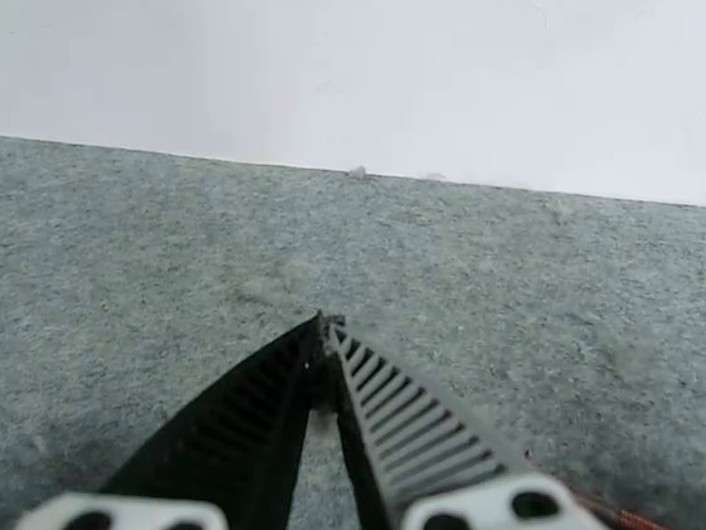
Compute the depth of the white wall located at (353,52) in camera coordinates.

414 mm

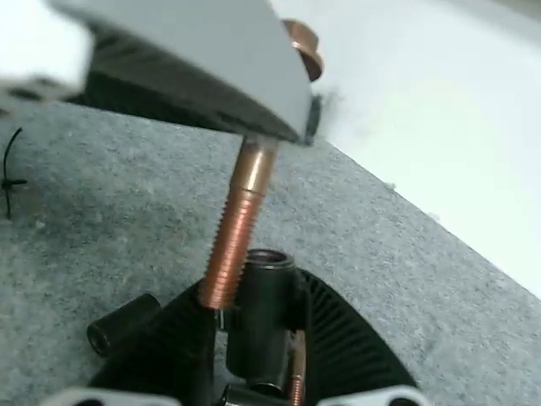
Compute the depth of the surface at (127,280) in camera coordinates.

238 mm

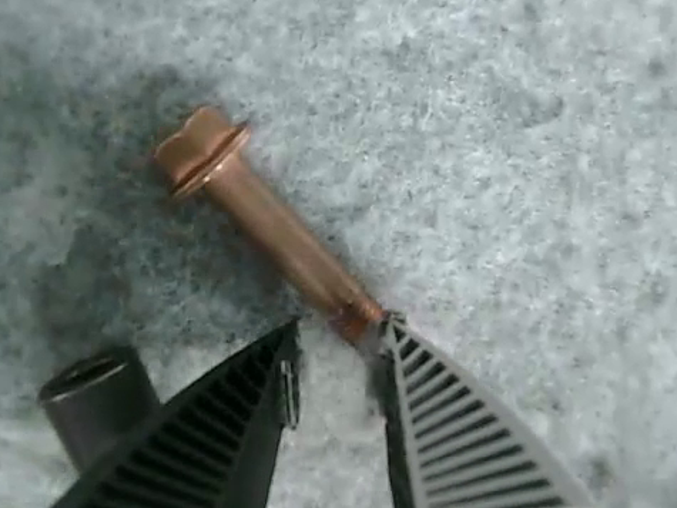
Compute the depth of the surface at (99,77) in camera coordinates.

126 mm

